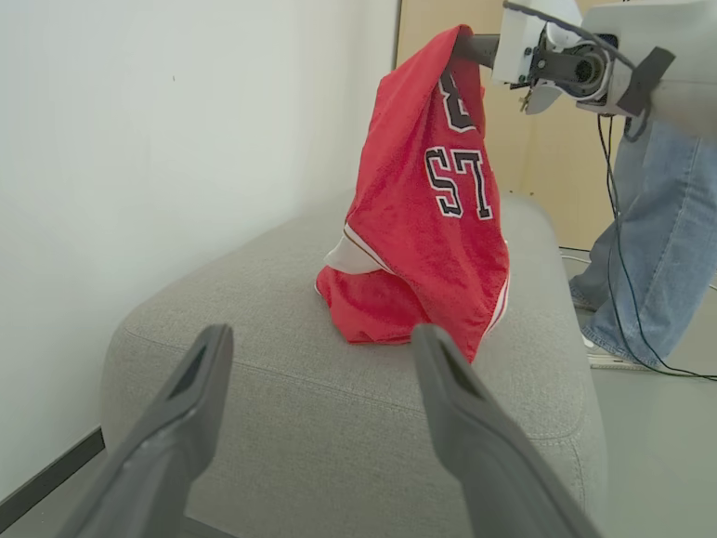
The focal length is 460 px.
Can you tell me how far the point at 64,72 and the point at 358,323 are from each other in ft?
1.717

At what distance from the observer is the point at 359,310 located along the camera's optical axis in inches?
17.98

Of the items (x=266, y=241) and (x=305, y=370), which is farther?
(x=266, y=241)

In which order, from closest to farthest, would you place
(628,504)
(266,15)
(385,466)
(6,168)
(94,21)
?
(385,466) → (6,168) → (94,21) → (628,504) → (266,15)

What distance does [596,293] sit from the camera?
1.273 m

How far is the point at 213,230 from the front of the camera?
94.1 centimetres

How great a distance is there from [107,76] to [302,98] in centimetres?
61.5

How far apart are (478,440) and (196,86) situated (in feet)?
2.927

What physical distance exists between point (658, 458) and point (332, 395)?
75.0cm

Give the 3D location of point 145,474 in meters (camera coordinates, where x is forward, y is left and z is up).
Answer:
(0.065, 0.033, -0.032)

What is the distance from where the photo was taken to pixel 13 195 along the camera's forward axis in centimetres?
54.8

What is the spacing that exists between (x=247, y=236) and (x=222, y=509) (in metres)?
0.693

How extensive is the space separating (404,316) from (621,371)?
3.062 feet

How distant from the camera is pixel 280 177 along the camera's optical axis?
1160 mm

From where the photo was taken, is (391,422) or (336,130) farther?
(336,130)

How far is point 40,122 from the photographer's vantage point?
0.566 m

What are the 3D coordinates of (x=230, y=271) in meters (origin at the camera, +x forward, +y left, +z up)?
(0.611, 0.176, -0.004)

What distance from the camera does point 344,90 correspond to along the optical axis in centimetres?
143.3

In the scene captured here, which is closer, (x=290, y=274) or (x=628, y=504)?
(x=290, y=274)

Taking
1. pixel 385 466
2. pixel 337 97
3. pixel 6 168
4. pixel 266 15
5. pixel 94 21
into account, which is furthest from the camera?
pixel 337 97

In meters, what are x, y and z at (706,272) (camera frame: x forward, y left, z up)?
(0.906, -0.687, -0.008)

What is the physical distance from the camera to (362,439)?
16.07 inches

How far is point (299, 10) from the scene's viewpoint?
1105 millimetres
